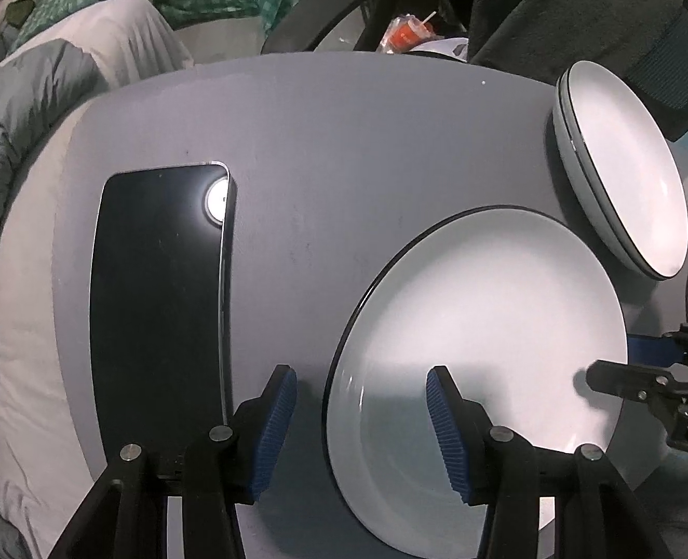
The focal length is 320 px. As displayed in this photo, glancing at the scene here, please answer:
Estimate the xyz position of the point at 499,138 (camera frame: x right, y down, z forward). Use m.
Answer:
(0.091, -0.085, 0.161)

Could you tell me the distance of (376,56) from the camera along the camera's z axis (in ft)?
0.513

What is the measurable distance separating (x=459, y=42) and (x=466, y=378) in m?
0.931

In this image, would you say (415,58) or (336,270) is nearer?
(336,270)

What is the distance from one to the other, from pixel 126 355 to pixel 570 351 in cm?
21.8

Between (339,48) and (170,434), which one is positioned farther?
(339,48)

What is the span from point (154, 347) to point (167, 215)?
0.186 ft

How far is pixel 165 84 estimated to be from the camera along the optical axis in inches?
5.32

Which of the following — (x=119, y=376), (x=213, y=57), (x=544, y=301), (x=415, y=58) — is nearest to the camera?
(x=119, y=376)

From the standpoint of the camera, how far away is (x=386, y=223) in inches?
5.64

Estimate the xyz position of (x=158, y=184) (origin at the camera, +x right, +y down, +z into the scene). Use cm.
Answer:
(-8.5, -4.4, 12.3)

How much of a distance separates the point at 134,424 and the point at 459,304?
0.515 ft

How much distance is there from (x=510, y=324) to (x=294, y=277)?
0.103 metres

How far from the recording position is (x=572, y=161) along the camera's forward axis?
139 mm

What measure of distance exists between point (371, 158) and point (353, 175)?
1.3cm

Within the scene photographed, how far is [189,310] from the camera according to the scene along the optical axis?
0.121 meters

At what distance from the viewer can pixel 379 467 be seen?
11.8cm

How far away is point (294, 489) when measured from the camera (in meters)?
0.122

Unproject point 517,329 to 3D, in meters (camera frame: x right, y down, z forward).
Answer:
(0.084, 0.024, 0.137)

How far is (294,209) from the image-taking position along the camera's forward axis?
13.8 centimetres

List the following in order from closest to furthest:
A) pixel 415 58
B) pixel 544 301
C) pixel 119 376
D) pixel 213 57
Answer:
pixel 119 376
pixel 544 301
pixel 415 58
pixel 213 57

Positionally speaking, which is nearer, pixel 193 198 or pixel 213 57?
pixel 193 198

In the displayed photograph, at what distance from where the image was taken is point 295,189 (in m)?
0.139
